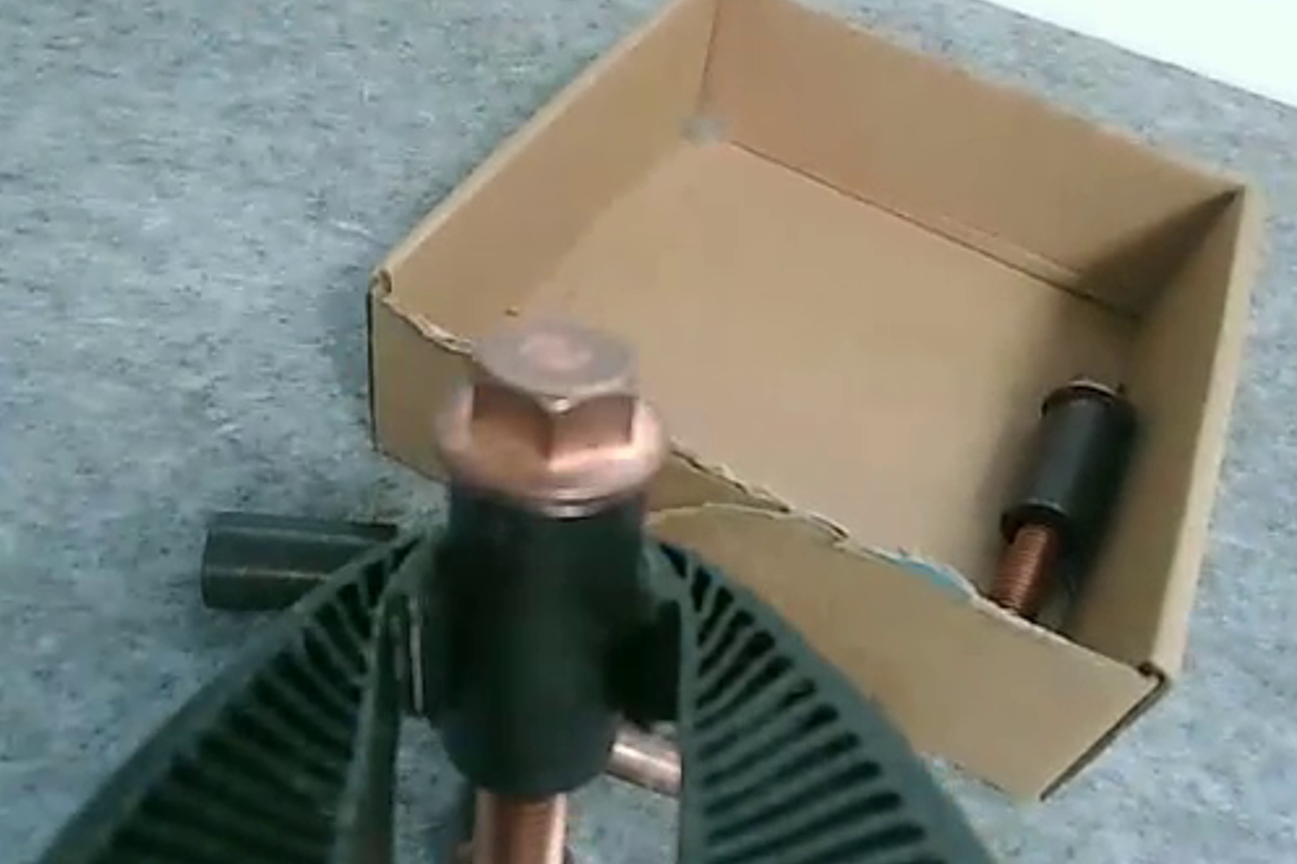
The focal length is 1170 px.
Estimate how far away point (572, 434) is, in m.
0.103
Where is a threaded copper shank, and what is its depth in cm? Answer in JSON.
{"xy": [515, 836], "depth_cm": 12.0}
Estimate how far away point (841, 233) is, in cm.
33.3
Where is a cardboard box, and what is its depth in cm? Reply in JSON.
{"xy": [857, 249], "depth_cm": 32.8}
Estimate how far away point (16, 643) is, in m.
0.215
